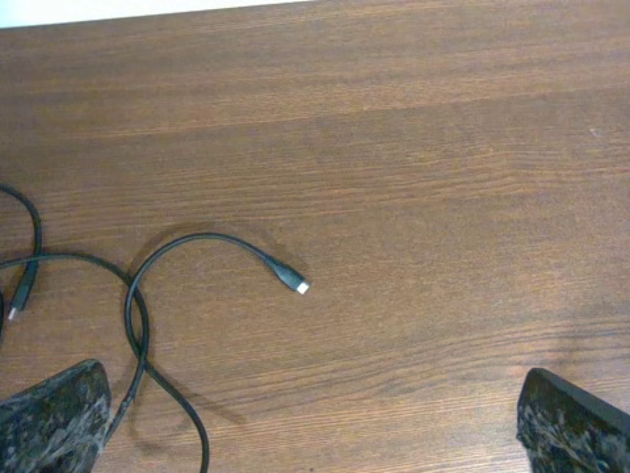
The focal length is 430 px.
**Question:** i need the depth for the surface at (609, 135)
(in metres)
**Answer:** Around 0.435 m

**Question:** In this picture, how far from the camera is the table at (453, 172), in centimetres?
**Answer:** Around 42.4 cm

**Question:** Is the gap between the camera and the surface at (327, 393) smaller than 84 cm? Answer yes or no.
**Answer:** Yes

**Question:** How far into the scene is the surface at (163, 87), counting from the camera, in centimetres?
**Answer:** Around 45.1 cm

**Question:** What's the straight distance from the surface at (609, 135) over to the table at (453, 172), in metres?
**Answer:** Around 0.174 m

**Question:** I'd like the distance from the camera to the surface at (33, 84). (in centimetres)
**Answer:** Around 45.3 cm

